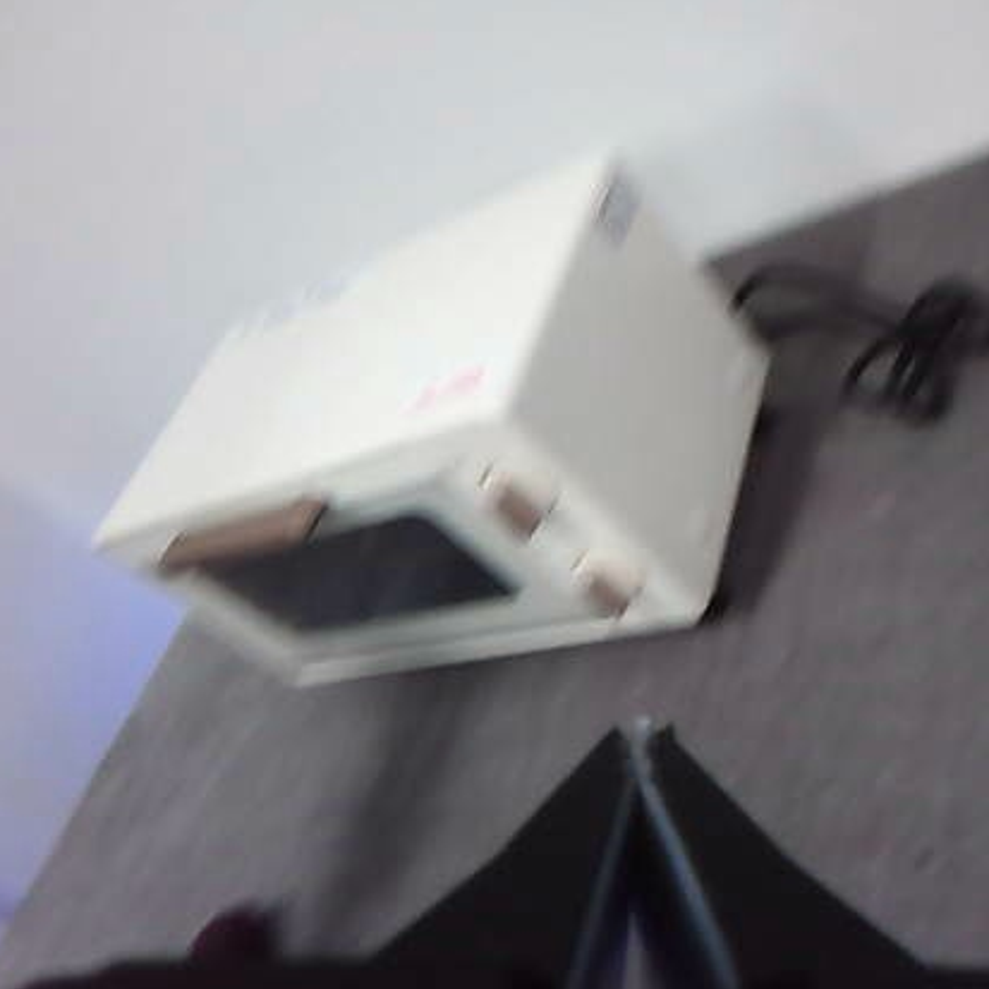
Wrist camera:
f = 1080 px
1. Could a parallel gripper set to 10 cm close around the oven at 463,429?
no
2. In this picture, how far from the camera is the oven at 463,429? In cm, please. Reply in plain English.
In camera coordinates, the oven at 463,429 has a depth of 49.0 cm.
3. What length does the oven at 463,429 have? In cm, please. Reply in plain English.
End to end, the oven at 463,429 spans about 40.1 cm.
